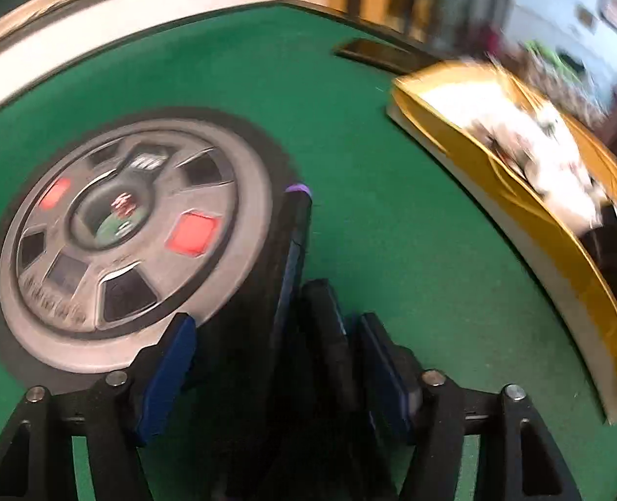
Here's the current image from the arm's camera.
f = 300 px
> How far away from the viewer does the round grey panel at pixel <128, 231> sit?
144 millimeters
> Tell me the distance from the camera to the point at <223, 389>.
109 millimeters
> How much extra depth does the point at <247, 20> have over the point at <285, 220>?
236 millimeters
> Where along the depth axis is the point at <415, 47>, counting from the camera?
336 millimeters
